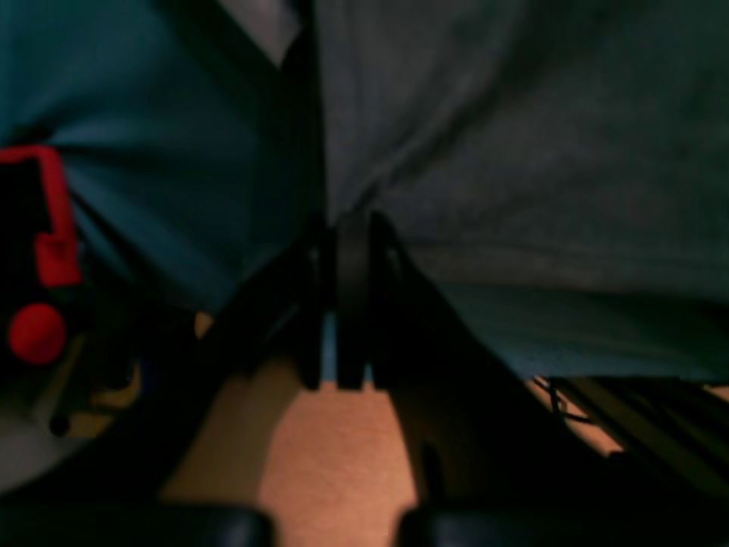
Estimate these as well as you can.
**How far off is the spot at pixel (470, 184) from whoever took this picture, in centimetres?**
Roughly 15.0 cm from the viewpoint.

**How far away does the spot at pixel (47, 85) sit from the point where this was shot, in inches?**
The spot at pixel (47, 85) sits about 6.2 in away.

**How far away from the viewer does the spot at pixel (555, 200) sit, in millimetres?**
Its depth is about 155 mm.

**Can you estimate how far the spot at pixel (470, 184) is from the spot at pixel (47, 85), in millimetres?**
My estimate is 170 mm.

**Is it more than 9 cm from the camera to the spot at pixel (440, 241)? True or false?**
True

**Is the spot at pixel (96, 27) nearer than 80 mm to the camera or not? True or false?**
False

